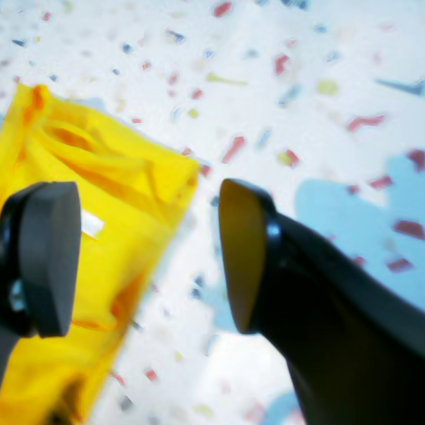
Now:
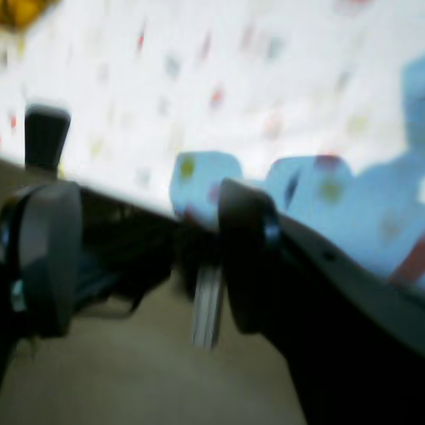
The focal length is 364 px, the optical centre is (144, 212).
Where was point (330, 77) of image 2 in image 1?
out of view
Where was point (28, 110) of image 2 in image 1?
out of view
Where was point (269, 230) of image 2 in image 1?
on the gripper
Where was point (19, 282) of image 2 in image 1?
on the gripper
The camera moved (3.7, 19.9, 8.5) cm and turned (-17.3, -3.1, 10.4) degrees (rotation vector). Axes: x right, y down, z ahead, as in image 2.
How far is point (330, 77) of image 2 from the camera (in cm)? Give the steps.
Match in image 1: out of view, so can't triangulate
Depth by eye ≈ 13.6 cm
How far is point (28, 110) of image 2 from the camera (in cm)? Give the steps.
Match in image 1: out of view, so can't triangulate
Depth by eye ≈ 21.7 cm
